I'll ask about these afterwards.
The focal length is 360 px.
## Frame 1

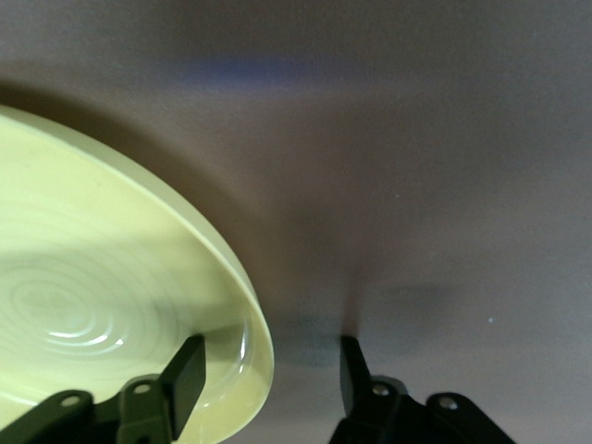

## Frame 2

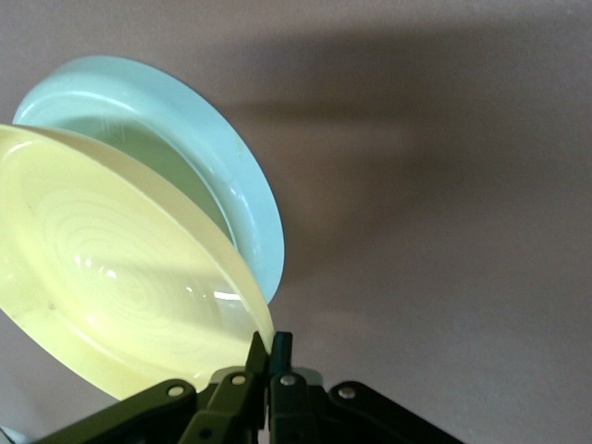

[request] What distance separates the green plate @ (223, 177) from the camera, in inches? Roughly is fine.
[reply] 6 in
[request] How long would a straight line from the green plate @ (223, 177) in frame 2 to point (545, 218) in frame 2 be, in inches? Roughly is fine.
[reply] 5 in
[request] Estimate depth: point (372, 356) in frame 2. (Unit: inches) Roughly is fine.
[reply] 8 in
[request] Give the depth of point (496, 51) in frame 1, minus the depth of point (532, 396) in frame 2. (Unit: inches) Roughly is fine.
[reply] -4 in
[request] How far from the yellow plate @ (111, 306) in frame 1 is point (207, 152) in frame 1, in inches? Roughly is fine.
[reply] 3 in
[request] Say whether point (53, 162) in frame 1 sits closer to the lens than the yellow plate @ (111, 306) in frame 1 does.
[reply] yes
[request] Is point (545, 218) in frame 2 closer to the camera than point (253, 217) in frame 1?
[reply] no
